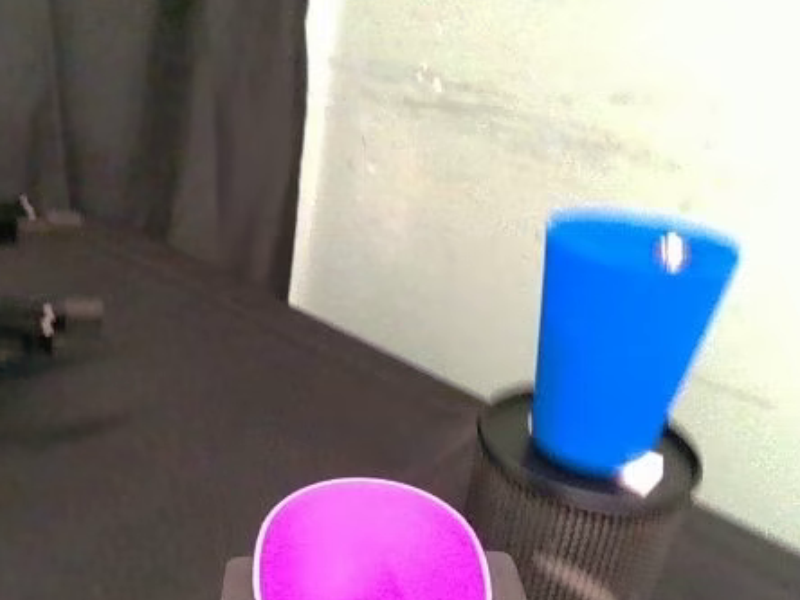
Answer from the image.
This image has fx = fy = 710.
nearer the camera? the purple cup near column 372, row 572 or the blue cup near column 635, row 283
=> The purple cup.
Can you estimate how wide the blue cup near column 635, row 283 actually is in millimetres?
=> Approx. 49 millimeters.
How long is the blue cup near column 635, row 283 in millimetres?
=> Approx. 99 millimeters.
